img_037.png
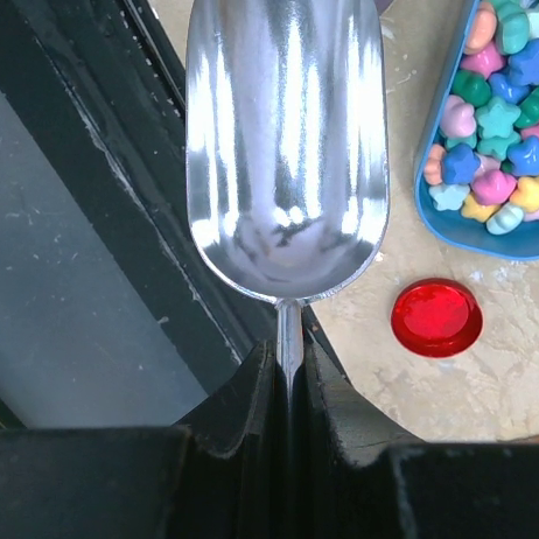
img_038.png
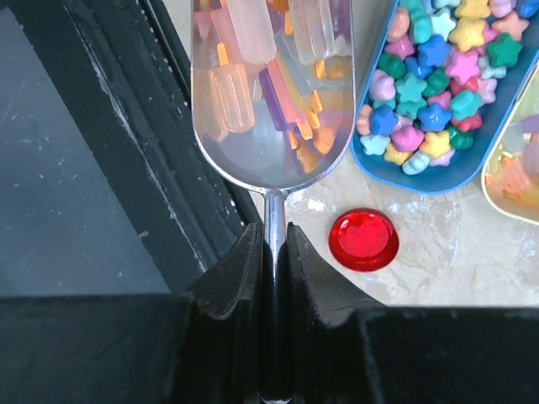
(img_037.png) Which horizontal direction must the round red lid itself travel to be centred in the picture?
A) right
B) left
B) left
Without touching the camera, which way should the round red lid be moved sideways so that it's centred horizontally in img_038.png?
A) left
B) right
A) left
